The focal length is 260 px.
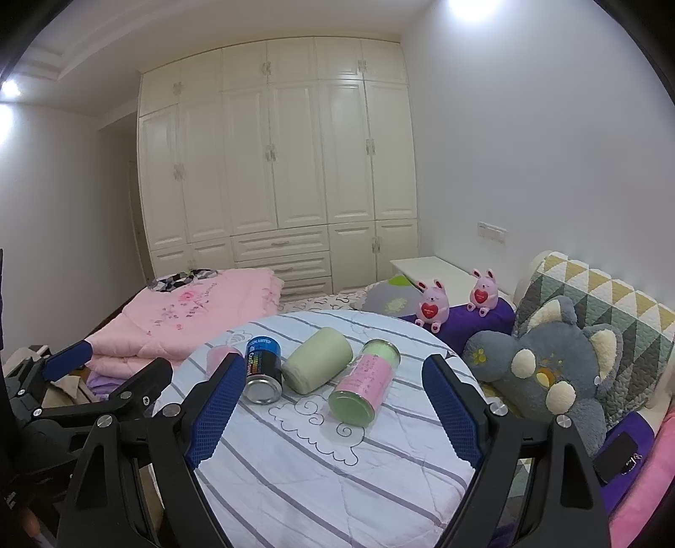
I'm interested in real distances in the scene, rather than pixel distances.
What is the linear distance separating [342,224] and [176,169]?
4.951ft

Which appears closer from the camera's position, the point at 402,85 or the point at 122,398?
the point at 122,398

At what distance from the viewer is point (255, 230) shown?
2.017 metres

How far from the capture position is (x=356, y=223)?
6.986 ft

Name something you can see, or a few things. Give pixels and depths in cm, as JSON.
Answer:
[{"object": "round bench", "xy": [295, 464], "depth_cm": 27.1}]

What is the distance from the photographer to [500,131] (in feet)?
3.151

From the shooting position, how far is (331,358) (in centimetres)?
41.0

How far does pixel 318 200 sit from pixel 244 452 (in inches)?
77.54

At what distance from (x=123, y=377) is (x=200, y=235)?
1.416 meters

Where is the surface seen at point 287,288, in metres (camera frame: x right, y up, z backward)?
(-0.388, 0.001, -2.219)

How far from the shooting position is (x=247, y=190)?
1896mm

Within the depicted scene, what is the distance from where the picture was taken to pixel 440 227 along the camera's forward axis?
1.827m

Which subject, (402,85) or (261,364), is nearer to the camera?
(261,364)

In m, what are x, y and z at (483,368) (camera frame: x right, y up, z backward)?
(0.502, -0.264, -0.731)

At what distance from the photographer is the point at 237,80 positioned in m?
1.532

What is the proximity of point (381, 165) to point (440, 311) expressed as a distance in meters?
1.626

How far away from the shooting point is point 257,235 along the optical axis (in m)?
2.035

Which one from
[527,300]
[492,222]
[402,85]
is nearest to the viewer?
[527,300]
